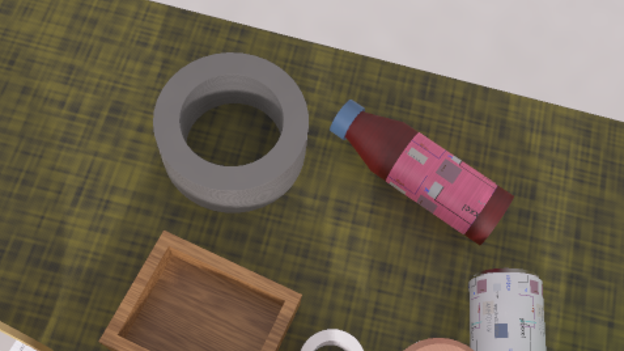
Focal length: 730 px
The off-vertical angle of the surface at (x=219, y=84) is 0°.
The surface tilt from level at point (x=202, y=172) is 0°.
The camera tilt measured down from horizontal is 68°.
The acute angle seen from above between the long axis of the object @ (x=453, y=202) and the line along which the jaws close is 33°.
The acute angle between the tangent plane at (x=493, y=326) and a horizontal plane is 38°.
